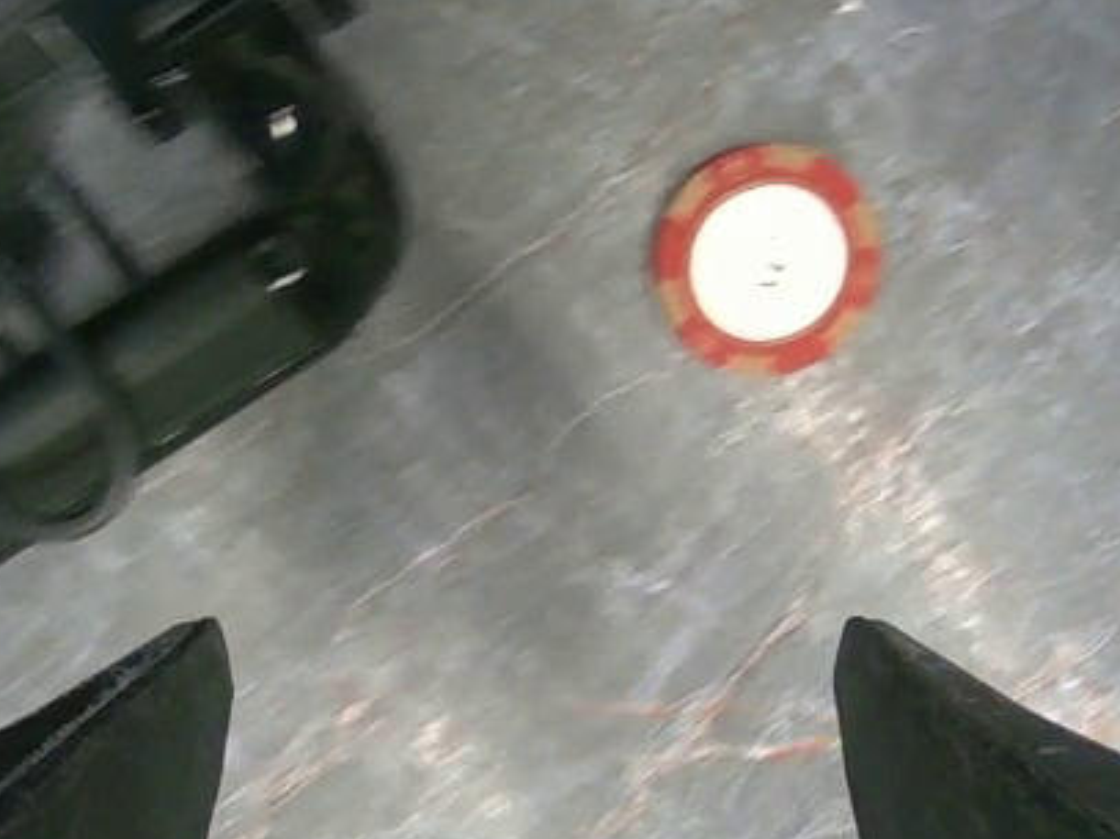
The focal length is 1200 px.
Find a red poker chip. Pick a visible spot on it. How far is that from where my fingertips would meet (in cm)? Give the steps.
Where the fingertips would meet: at (531, 654), depth ≈ 14.9 cm
Red poker chip: at (766, 259), depth ≈ 20.7 cm
Forward = object depth − fingertip depth = 20.7 − 14.9 = 5.8 cm
Right of the fingertips ≈ 4.0 cm
Down from the fingertips ≈ -6.1 cm
Total distance = √(forward² + right² + down²) = √(5.8² + 4.0² + (-6.1)²) = 9.3 cm
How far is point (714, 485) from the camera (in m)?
0.219
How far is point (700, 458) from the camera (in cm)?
21.8
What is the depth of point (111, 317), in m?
0.182
